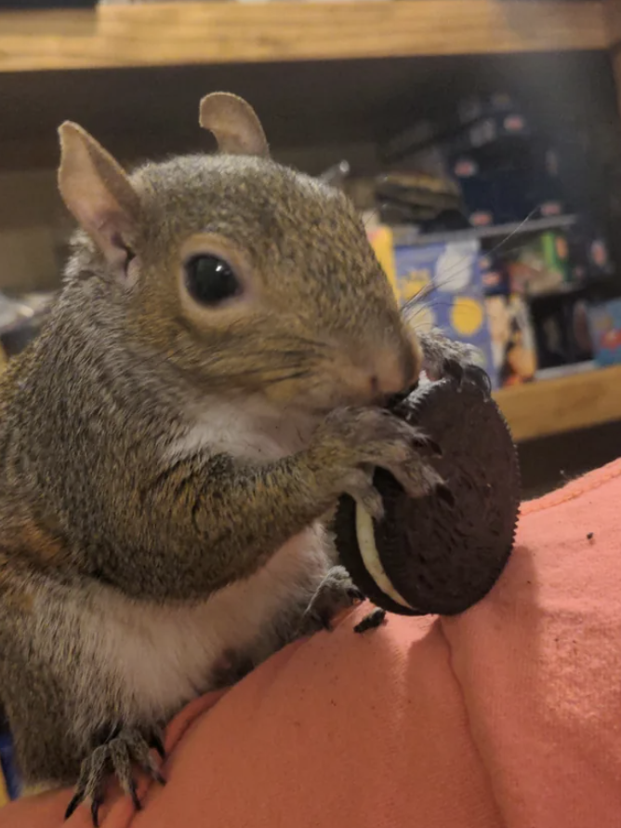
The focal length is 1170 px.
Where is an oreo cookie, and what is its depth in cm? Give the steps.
Pixel: (442, 521)
Edges: (398, 612), (485, 396)
Span in the image = √((485 − 398)² + (612 − 396)²) = 233 px
True span ≈ 4.2 cm
Distance = focal length × true span / span in the image = 1170 × 4.2 / 233 = 21.1 cm
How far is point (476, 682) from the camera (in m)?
0.201
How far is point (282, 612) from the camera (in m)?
0.272
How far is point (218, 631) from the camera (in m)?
0.261
